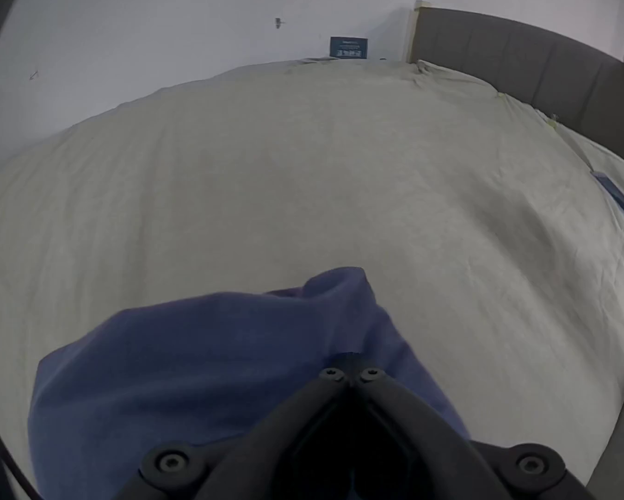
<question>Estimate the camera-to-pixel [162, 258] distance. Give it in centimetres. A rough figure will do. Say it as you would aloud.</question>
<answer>Twenty centimetres.</answer>
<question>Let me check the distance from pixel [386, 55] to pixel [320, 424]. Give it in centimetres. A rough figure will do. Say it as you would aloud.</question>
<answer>One hundred thirty-two centimetres.</answer>
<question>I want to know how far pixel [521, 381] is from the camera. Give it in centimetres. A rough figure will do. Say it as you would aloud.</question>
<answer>Twelve centimetres.</answer>
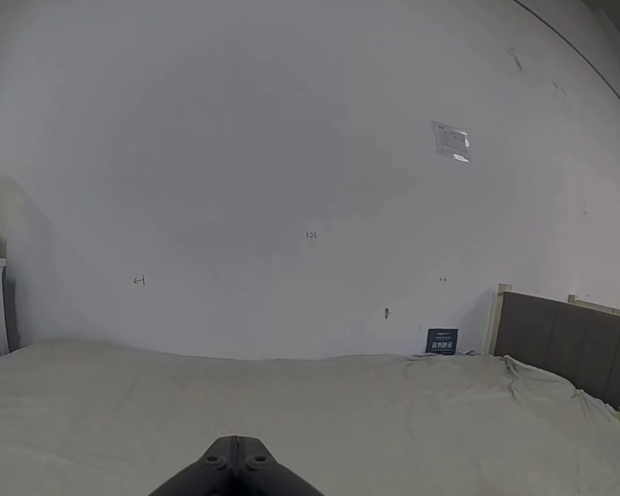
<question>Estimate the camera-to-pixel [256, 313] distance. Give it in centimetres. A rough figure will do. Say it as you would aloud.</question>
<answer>One hundred eight centimetres.</answer>
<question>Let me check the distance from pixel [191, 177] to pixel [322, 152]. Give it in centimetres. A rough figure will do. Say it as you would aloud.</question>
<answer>Fifty centimetres.</answer>
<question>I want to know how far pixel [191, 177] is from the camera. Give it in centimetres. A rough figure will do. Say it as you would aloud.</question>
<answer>One hundred five centimetres.</answer>
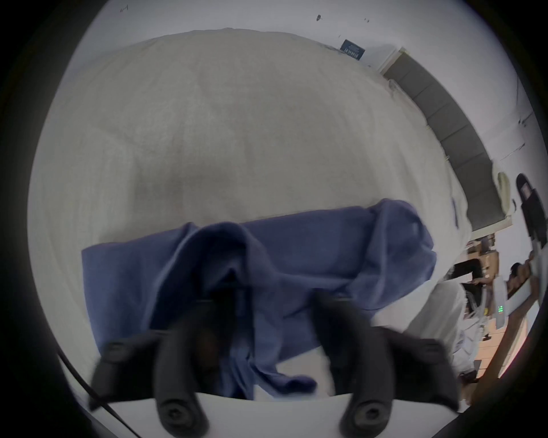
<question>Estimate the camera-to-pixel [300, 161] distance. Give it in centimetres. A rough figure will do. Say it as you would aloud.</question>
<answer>Eighteen centimetres.</answer>
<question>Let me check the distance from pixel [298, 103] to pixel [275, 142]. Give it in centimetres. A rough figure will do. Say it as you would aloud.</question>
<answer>Eleven centimetres.</answer>
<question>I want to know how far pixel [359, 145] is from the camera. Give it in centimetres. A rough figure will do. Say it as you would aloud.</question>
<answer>Twenty-four centimetres.</answer>
